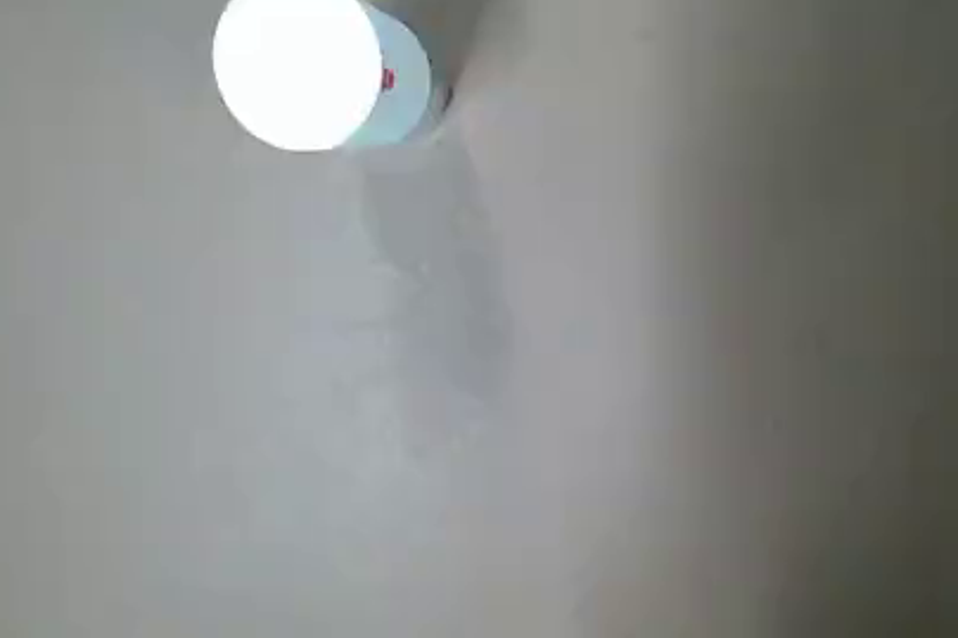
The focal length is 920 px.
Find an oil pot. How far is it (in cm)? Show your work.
Pixel: (304, 58)
Edge pixels: (283, 148), (367, 2)
Apparent span = √((367 − 283)² + (148 − 2)²) = 168 px
True span ≈ 5.8 cm
Depth = focal length × true span / apparent span = 920 × 5.8 / 168 = 31.8 cm
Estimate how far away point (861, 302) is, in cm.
51.7
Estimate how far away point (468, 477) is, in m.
0.55
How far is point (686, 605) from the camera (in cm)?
57.2
